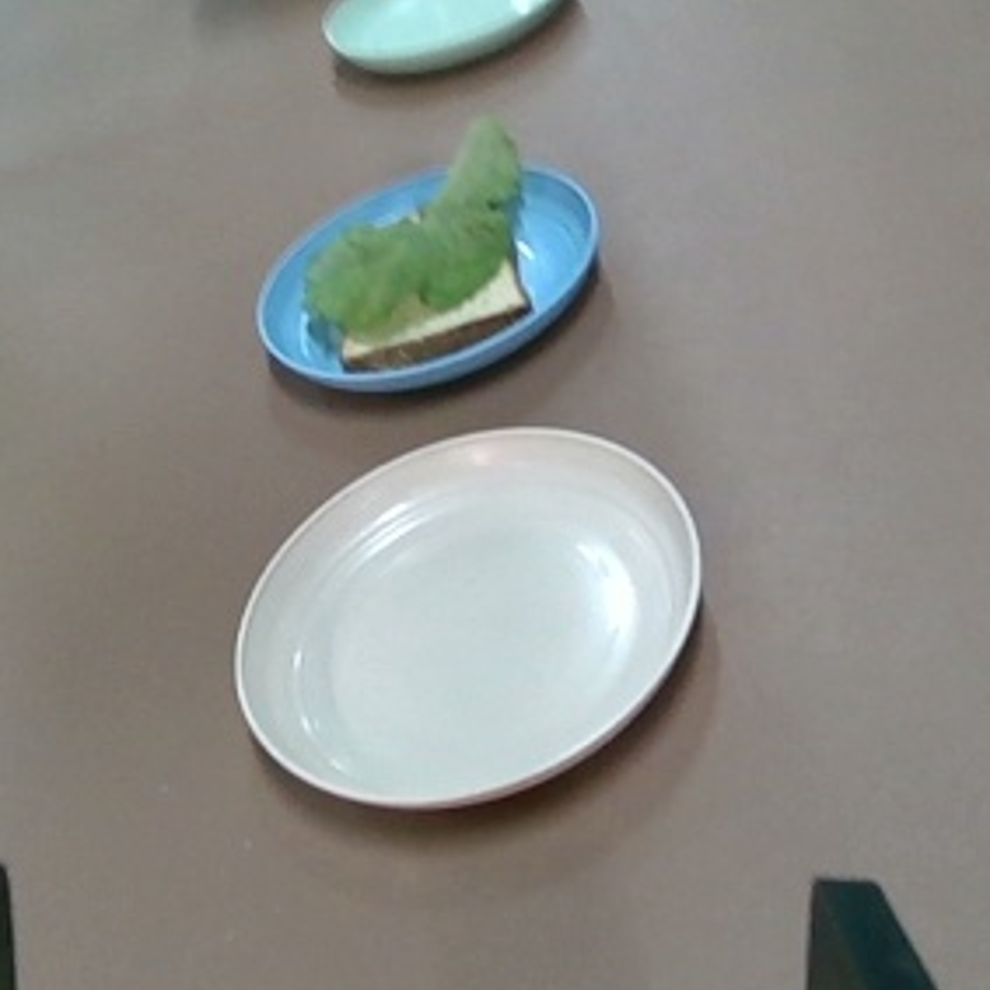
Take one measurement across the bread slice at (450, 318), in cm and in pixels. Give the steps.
Actual span: about 10.3 cm
Endpoints: (350, 369), (522, 283)
Apparent span = sqrt((522 - 350)^2 + (369 - 283)^2) = 192 px
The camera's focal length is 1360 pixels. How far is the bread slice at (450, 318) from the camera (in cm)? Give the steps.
Depth = focal length * actual span / apparent span = 1360 * 10.3 / 192 = 73.0 cm
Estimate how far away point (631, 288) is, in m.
0.725
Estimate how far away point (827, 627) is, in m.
0.521
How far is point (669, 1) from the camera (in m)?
0.976
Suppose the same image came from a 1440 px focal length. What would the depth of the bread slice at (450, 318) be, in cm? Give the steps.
Depth = focal length * actual span / apparent span = 1440 * 10.3 / 192 = 77.3 cm
